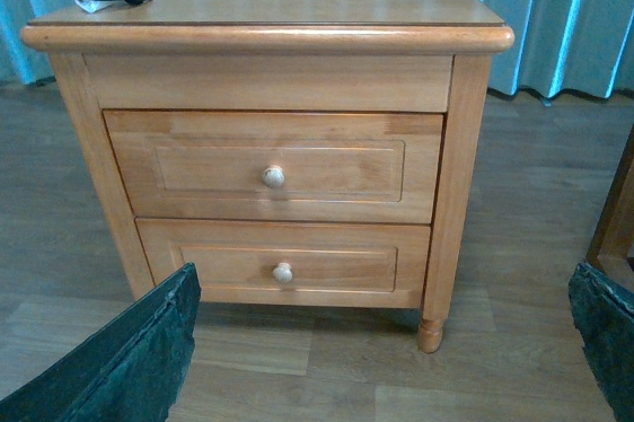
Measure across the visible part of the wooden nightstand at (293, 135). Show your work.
Real size ≈ 45.1 cm
Edge pixels: (60, 91), (472, 169)
Size in the image = √((472 − 60)² + (169 − 91)²) = 419 px
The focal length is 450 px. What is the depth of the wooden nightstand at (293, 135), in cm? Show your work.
Distance from the camera = focal length × real size ÷ size in the image = 450 × 45.1 ÷ 419 = 48.4 cm
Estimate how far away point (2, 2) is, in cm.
152.4
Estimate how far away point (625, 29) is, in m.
1.33
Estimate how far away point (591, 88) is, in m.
1.46
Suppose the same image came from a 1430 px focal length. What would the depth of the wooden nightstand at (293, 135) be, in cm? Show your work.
Distance from the camera = focal length × real size ÷ size in the image = 1430 × 45.1 ÷ 419 = 153.9 cm
